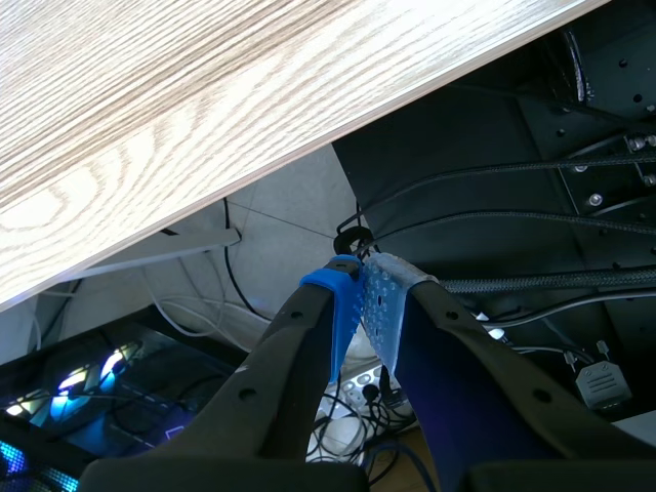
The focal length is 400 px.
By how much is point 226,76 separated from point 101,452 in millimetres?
839

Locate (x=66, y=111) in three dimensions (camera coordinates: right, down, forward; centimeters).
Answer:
(-10.9, -5.9, 16.4)

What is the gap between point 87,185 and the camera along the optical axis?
0.543 feet

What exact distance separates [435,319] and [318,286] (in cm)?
3.2

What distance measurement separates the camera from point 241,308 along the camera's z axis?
847 millimetres

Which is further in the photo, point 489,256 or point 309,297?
point 489,256

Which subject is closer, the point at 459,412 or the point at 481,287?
the point at 459,412

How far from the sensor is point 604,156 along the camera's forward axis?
0.31m

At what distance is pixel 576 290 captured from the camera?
0.32 meters

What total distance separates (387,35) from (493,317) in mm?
265

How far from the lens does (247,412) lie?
0.06 m

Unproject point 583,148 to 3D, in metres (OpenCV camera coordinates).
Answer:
(0.201, -0.085, 0.318)

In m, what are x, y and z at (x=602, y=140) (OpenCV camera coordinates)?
(0.213, -0.089, 0.313)

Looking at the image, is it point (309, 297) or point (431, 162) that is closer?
point (309, 297)

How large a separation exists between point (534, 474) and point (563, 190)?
336 millimetres

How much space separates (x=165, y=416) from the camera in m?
0.75

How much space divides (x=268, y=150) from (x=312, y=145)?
0.02 metres

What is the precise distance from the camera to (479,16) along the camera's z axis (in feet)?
0.43

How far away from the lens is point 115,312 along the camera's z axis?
897 mm

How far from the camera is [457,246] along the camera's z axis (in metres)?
0.35

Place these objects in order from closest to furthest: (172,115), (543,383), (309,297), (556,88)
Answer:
1. (543,383)
2. (309,297)
3. (172,115)
4. (556,88)

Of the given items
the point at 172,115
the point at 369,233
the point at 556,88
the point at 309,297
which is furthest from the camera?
the point at 369,233

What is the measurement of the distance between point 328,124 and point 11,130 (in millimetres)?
137
